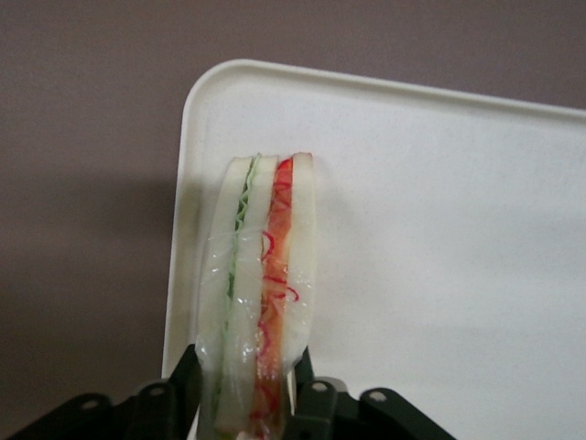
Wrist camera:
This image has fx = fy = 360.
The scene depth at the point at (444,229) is 8.6 inches.
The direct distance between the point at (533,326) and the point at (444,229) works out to 3.5 inches.
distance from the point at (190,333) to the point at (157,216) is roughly 3.1 inches
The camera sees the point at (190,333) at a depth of 9.1 inches.
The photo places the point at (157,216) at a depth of 8.7 inches.
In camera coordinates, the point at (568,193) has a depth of 8.4 inches.
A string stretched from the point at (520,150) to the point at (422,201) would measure 2.5 inches.
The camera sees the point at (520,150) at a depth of 8.3 inches.
